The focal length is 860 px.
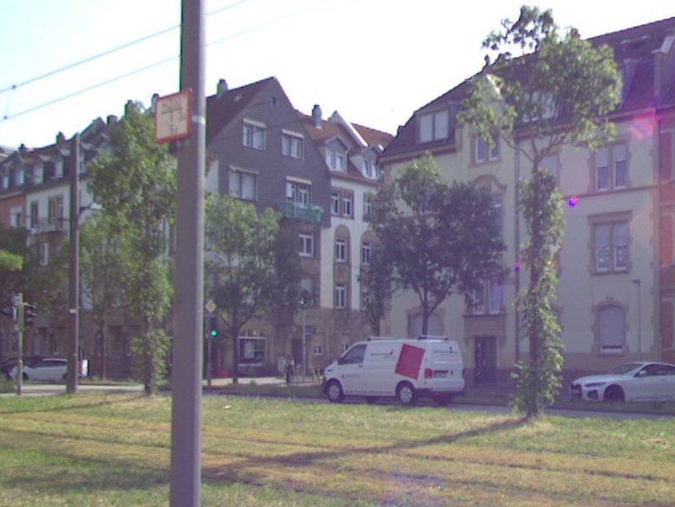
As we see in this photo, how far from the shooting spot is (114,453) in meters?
12.5

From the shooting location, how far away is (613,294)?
36.9 m

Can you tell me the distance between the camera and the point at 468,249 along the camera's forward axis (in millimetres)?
32118

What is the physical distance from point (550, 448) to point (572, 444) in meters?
0.39

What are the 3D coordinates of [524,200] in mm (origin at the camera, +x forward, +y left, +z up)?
(15856, -3519, 962)

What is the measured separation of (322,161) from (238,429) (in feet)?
167

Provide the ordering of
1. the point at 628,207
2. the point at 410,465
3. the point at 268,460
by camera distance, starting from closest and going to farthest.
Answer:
the point at 410,465, the point at 268,460, the point at 628,207

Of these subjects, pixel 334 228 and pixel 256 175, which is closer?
pixel 256 175

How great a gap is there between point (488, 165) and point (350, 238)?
26.7 metres

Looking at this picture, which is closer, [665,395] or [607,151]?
[665,395]

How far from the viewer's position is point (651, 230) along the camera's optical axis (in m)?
35.9

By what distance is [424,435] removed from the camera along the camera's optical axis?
1423 centimetres

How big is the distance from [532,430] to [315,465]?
4640 mm

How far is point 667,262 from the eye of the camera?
35.1 meters

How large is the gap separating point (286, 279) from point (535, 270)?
26.5m

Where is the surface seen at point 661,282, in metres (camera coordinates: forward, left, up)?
(35.17, -13.78, -1.14)

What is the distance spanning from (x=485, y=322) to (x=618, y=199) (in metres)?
8.79

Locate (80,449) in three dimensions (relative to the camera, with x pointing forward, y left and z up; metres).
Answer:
(13.24, 3.80, -2.87)

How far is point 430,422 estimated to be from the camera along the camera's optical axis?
1603cm

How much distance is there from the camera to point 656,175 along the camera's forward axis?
35983 millimetres

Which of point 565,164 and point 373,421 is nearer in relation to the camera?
point 373,421

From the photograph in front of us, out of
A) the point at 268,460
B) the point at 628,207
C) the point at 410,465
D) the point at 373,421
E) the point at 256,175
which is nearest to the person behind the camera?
the point at 410,465

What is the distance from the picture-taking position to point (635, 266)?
36.3m
